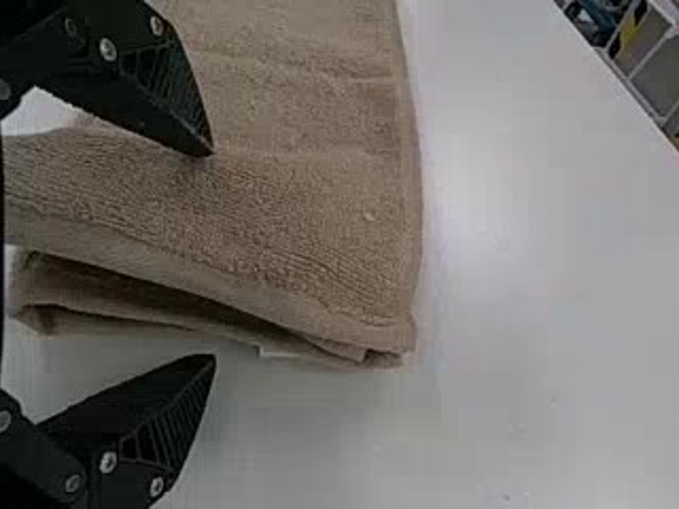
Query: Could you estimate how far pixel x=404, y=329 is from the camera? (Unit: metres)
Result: 0.196m.
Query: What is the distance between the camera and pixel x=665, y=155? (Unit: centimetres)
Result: 35.7cm.
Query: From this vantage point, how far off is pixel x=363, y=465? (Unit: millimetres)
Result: 183mm.
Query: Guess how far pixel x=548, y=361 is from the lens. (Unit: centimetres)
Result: 22.5cm.
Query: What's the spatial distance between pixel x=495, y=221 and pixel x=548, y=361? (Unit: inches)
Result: 3.6in.
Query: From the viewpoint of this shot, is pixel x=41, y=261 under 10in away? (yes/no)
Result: Yes.
